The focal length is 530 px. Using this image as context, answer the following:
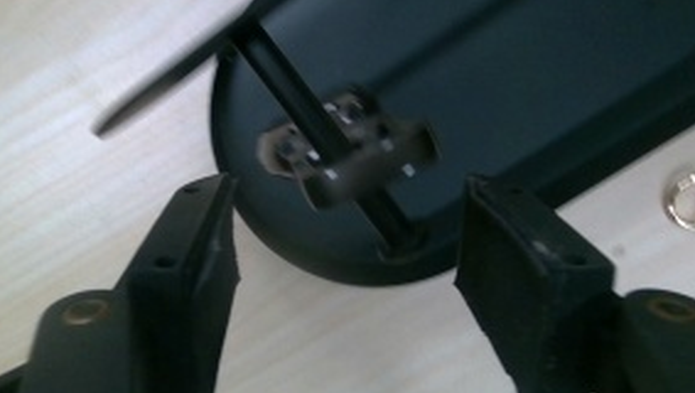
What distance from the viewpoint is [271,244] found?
25.9cm

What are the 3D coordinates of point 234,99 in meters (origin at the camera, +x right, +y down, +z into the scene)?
(-0.054, -0.046, 0.248)

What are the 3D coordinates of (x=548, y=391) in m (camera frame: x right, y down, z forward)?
(0.029, 0.028, 0.080)

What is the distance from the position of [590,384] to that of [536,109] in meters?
0.204

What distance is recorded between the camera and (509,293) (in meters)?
0.087

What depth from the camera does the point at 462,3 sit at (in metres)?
0.249

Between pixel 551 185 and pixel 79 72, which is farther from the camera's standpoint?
pixel 551 185

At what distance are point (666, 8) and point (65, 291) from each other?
32.2 cm

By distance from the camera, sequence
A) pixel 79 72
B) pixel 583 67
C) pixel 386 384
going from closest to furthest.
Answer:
pixel 79 72 → pixel 583 67 → pixel 386 384

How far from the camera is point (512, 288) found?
86 millimetres

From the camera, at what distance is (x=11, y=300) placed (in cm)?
25.7

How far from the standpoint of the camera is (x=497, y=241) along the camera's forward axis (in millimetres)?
90

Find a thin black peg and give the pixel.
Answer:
[318, 133]

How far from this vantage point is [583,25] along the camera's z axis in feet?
0.843

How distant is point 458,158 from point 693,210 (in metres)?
0.124

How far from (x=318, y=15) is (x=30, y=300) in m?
0.202

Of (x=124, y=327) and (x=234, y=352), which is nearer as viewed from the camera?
(x=124, y=327)

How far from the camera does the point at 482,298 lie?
9.7 centimetres
